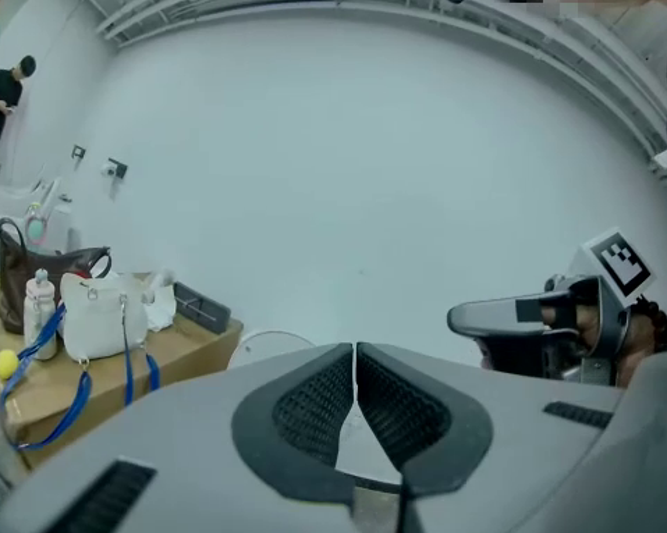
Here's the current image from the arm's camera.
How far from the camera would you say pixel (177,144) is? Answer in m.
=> roughly 1.003 meters
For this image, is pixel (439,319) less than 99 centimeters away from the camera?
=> yes
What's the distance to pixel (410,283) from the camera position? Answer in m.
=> roughly 0.795 meters
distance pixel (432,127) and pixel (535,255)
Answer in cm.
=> roughly 76.7 centimeters
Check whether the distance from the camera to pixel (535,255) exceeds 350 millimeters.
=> yes
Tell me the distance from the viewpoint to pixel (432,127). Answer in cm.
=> roughly 77.7 centimeters
